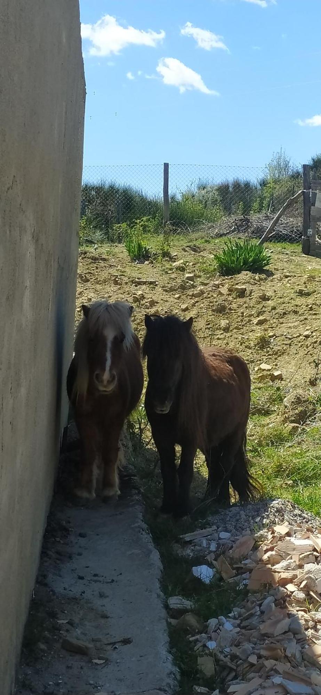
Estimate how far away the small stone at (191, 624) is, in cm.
416.0
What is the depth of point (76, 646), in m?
3.67
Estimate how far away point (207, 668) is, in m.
3.74
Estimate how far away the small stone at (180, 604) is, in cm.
443.4
